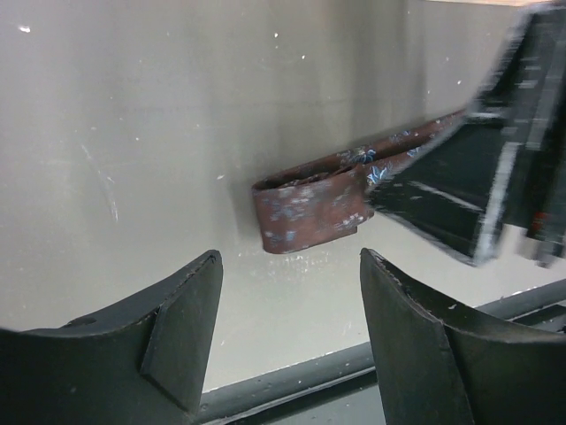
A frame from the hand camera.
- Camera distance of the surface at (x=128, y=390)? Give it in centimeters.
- About 6.7 centimeters from the camera.
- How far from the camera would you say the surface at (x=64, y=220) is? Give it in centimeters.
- That's 18.7 centimeters.
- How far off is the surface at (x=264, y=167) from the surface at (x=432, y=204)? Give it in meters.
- 0.103 meters or so.
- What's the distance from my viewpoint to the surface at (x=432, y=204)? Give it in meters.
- Depth: 0.173 meters.
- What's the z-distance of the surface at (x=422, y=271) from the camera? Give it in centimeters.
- 28.2 centimeters, roughly.
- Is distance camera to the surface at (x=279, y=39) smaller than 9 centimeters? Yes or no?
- No.
